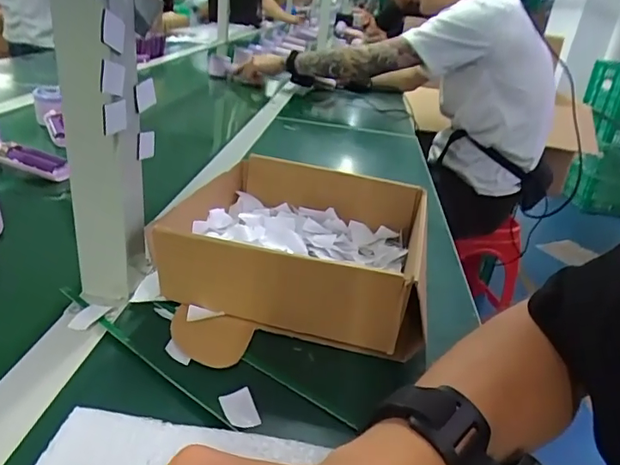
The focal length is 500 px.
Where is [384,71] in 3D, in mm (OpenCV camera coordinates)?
(185, -402, 1248)

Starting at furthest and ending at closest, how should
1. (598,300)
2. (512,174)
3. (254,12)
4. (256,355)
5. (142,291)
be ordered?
(254,12), (512,174), (142,291), (256,355), (598,300)

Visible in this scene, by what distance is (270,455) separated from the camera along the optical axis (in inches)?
11.18

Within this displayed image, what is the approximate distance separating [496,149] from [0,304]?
3.659 feet

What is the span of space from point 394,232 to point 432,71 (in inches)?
32.89

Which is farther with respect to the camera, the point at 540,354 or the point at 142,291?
the point at 142,291

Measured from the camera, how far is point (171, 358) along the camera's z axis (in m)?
0.356

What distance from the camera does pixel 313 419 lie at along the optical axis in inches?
12.68

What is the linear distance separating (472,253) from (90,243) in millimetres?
1218

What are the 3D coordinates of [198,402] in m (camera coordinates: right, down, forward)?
(-0.072, 0.110, 0.323)

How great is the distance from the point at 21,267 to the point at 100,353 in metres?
0.390

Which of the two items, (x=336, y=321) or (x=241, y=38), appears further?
(x=241, y=38)

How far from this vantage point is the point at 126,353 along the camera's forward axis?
35.8 centimetres

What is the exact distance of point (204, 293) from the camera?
400 mm

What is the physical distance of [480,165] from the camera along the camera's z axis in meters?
1.263

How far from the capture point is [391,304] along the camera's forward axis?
0.364 metres

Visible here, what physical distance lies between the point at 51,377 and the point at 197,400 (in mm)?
103

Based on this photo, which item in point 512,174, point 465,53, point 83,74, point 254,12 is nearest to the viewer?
point 83,74

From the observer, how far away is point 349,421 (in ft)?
1.072

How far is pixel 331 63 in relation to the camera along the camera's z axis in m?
1.146

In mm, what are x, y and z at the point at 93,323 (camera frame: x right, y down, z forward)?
(-165, 70, 381)

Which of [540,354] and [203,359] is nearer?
[540,354]

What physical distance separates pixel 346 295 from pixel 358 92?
110.3cm
